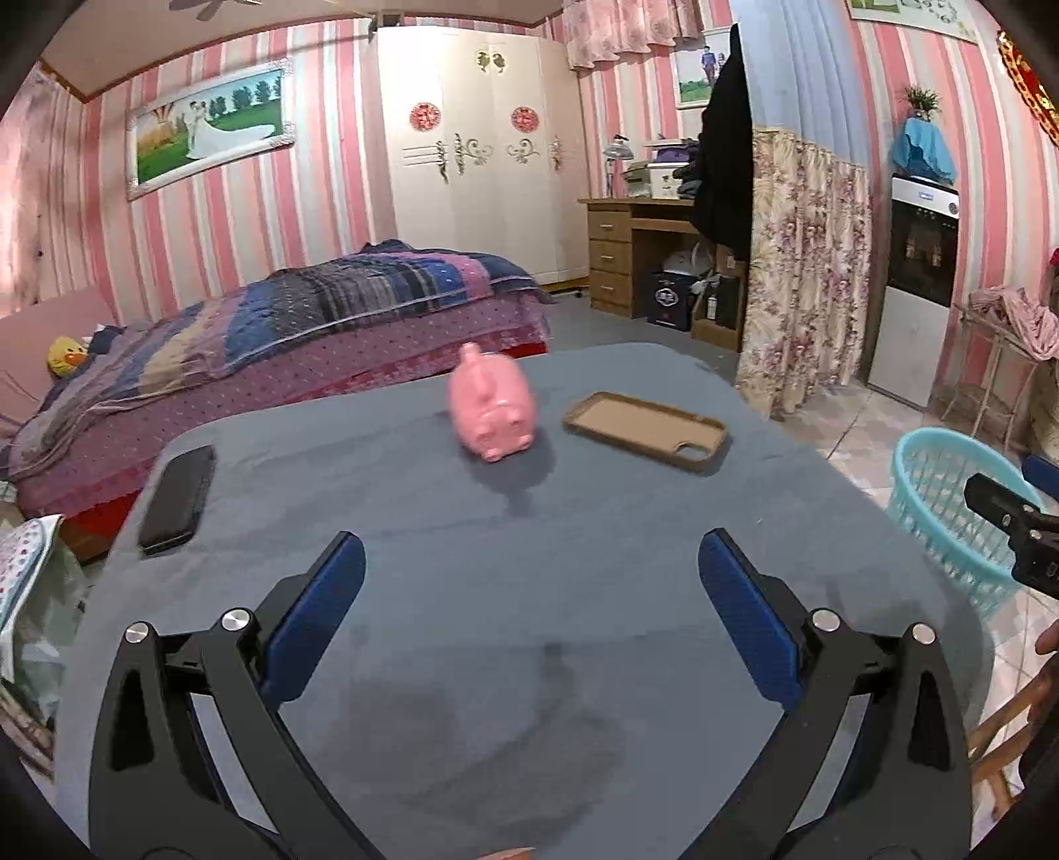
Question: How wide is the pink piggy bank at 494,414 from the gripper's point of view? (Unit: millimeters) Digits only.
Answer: 71

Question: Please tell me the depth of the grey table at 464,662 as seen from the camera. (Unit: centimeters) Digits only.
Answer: 19.1

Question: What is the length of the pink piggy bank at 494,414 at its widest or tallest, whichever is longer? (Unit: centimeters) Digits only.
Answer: 10.0

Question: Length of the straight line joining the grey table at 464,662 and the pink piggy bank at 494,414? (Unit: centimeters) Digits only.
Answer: 19.1

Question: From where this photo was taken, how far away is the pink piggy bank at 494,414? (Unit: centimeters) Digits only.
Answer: 32.6

